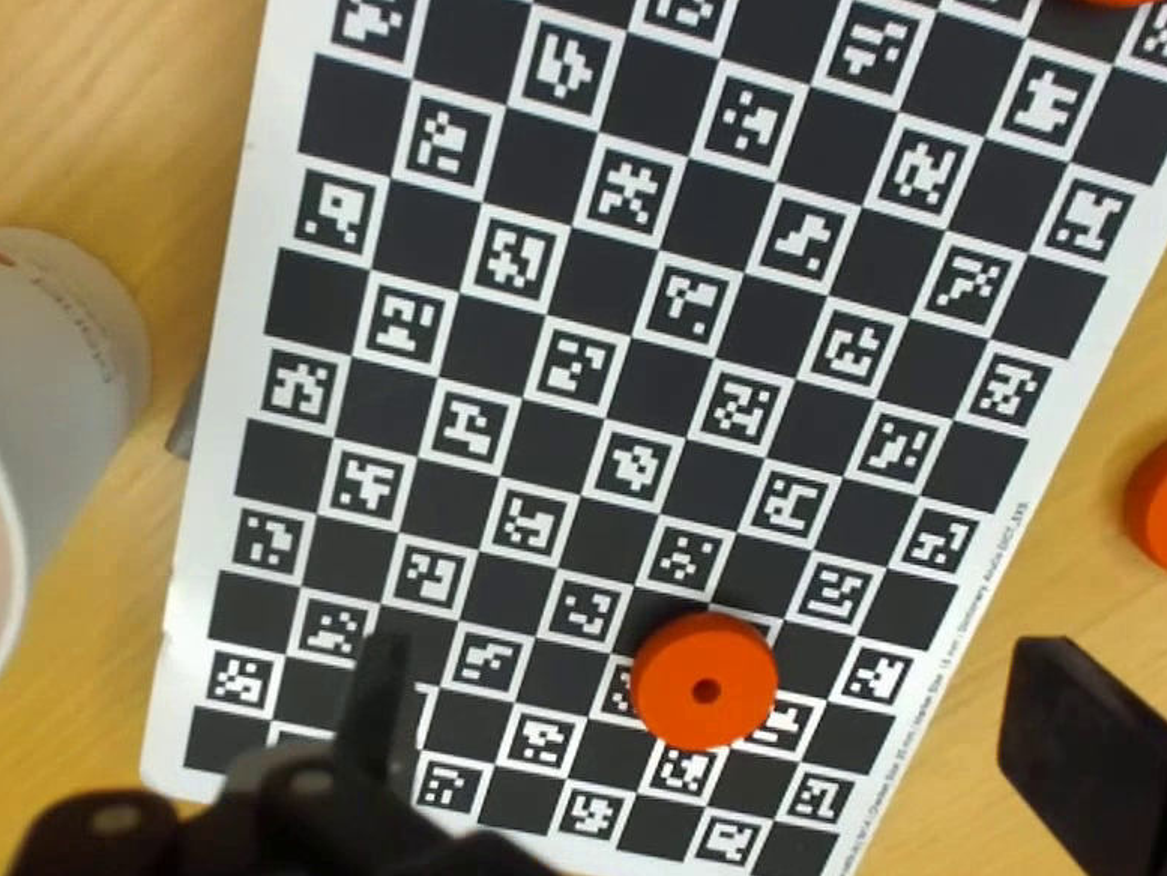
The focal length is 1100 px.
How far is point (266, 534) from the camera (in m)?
0.264
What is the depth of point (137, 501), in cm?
28.3
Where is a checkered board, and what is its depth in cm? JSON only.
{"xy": [699, 239], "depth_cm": 24.0}
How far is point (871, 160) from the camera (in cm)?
23.4
